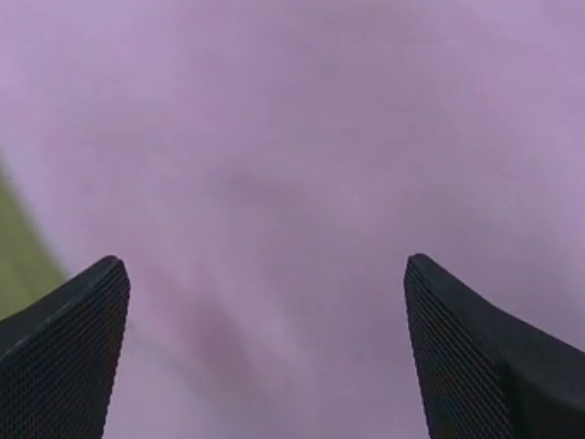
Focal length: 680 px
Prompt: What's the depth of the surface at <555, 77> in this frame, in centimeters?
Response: 18.2 cm

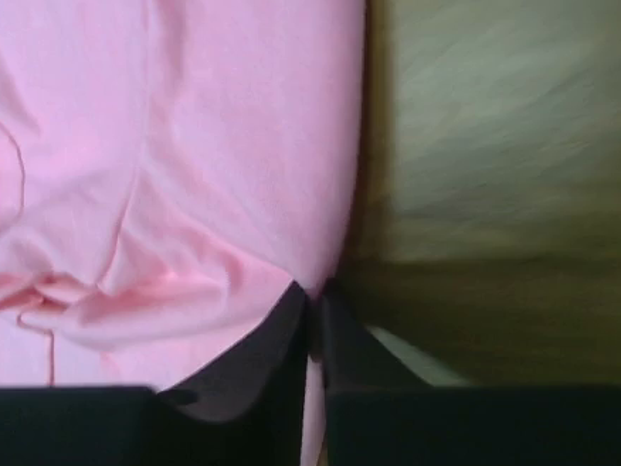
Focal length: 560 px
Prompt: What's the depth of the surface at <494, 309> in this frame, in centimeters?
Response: 11.9 cm

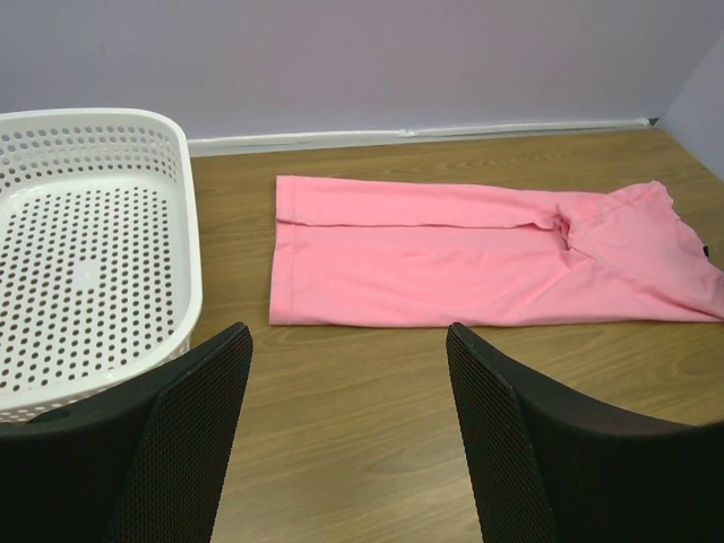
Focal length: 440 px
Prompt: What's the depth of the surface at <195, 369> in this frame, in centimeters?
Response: 10.1 cm

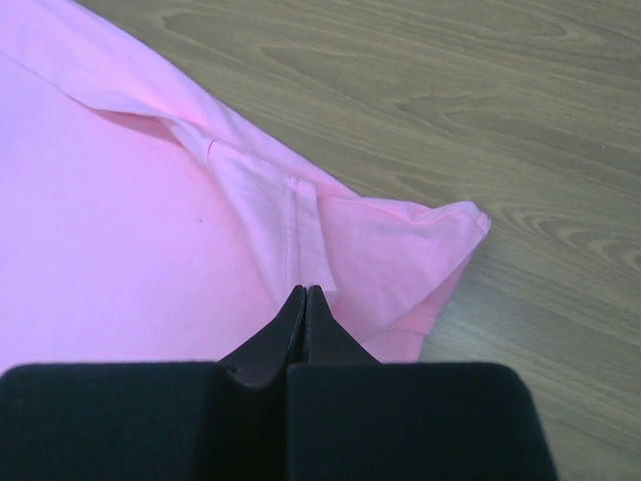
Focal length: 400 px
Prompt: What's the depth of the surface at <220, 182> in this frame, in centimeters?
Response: 30.9 cm

